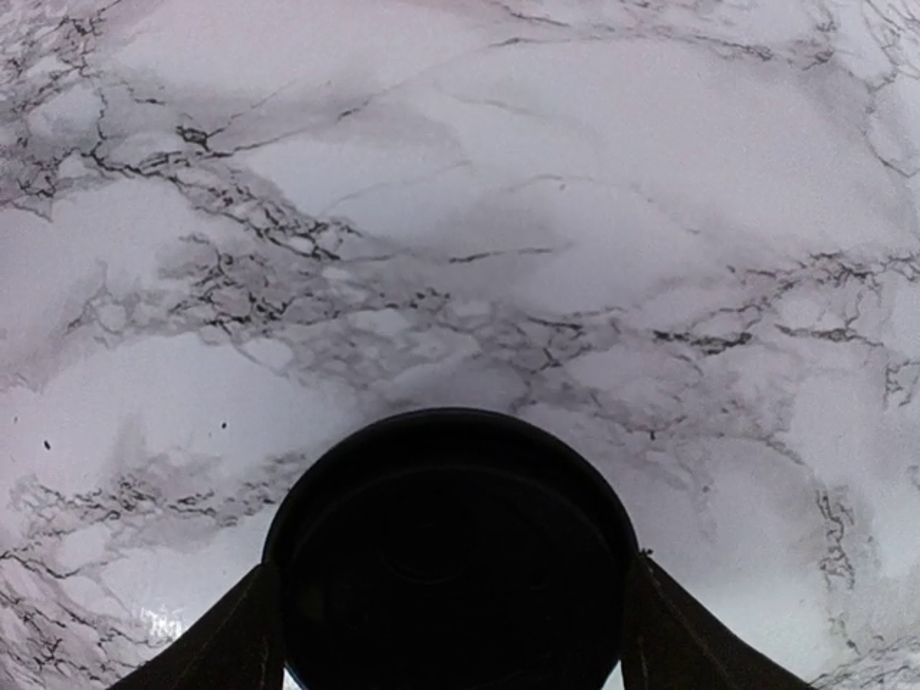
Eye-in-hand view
How far apart are the jaw tips and the black lid at (452, 549)?
Options: 55 mm | 14 mm | 28 mm | 108 mm
14 mm
